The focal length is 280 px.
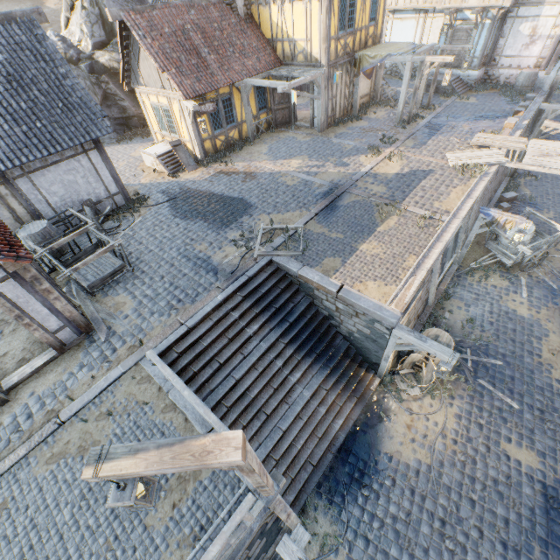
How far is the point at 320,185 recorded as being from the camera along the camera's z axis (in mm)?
11766

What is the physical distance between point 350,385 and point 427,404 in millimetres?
2420

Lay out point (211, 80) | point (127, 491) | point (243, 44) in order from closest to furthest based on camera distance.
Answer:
point (127, 491), point (211, 80), point (243, 44)

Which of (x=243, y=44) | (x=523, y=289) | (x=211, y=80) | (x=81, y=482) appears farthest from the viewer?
(x=243, y=44)

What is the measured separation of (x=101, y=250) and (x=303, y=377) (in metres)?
6.97

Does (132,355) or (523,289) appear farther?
(523,289)

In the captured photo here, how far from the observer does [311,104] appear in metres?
15.4

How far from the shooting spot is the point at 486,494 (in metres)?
7.04

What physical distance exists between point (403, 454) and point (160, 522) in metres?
6.31

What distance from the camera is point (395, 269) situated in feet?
26.8

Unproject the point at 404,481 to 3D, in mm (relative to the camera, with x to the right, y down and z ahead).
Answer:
(3281, 5307, 7367)

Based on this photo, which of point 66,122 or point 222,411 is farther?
point 66,122

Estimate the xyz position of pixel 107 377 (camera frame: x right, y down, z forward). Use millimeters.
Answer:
(-4021, 2270, 6516)

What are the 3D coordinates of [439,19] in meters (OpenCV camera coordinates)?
(10.90, -17.77, 19.11)

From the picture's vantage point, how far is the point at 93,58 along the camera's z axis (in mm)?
16578

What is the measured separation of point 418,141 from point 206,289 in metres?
12.9

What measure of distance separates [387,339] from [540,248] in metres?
8.57

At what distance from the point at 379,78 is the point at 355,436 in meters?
19.8

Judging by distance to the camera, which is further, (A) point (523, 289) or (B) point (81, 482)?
(A) point (523, 289)

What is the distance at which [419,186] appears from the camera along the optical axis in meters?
11.0

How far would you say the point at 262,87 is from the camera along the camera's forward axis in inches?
597

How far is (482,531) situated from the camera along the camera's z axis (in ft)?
21.6

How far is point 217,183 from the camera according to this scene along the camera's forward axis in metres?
12.8
